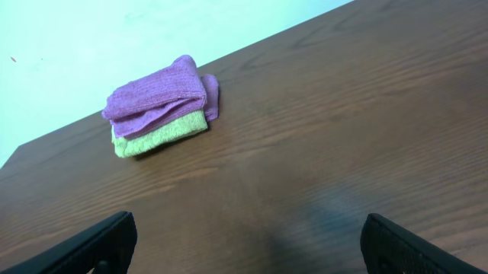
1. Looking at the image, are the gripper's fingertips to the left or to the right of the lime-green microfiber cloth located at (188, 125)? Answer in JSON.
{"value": "right"}
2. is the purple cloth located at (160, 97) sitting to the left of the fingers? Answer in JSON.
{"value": true}
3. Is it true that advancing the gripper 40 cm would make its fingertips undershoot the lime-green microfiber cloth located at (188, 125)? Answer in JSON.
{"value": false}
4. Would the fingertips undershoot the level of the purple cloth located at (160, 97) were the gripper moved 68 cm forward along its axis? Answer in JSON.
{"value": false}
